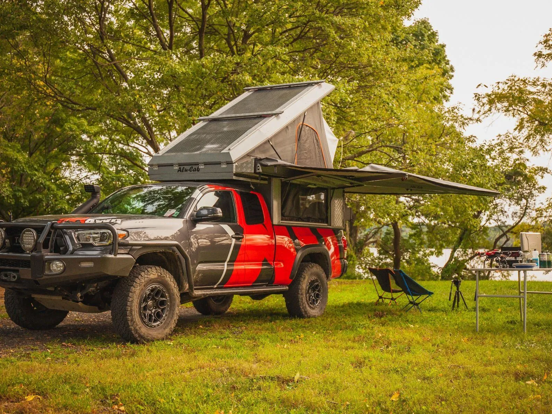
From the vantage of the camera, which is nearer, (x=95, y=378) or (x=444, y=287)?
(x=95, y=378)

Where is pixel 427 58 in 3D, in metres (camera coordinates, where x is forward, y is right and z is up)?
(21.73, 5.01, 4.89)

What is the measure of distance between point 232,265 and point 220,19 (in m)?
11.8

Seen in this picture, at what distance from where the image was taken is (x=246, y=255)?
9326 millimetres

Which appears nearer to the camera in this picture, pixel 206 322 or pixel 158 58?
pixel 206 322

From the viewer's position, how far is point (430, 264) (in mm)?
33631

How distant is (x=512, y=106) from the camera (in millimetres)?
23525

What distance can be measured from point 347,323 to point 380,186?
273 cm

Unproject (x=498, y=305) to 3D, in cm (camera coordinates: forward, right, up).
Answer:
(1232, 415, -183)

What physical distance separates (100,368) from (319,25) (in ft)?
42.5

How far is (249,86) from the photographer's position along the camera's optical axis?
50.7 ft

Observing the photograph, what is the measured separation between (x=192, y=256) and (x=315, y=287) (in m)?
3.15

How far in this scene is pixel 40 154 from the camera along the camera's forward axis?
2496cm

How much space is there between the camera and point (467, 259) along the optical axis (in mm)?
31919

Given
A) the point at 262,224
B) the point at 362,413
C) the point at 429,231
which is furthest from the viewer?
the point at 429,231

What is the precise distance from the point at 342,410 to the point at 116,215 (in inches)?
169

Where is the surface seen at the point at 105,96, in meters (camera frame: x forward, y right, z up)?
(16.62, -4.31, 2.79)

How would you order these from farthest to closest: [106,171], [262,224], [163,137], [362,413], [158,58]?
[106,171] > [163,137] > [158,58] > [262,224] > [362,413]

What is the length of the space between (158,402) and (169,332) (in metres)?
2.98

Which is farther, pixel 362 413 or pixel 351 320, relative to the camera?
pixel 351 320

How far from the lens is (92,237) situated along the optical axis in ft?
24.4

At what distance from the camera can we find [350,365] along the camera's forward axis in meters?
6.53

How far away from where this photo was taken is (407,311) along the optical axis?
11.6m
